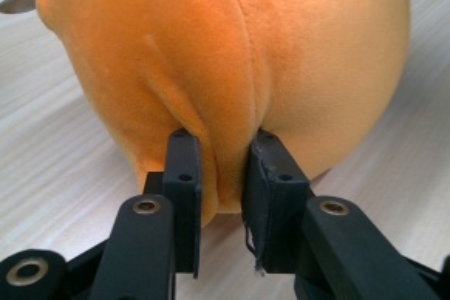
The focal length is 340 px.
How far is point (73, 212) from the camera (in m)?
0.148
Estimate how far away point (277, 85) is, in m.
0.098
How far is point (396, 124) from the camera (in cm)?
17.3
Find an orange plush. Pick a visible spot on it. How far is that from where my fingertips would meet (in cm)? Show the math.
Where the fingertips would meet: pixel (220, 161), depth ~ 11.4 cm
Orange plush: pixel (229, 44), depth ~ 9.9 cm
Ahead = object depth - fingertip depth = 9.9 - 11.4 = -1.5 cm
Right of the fingertips ~ 0.2 cm
Down from the fingertips ~ -3.5 cm
Distance = sqrt(ahead**2 + right**2 + down**2) = sqrt((-1.5)**2 + 0.2**2 + (-3.5)**2) = 3.8 cm
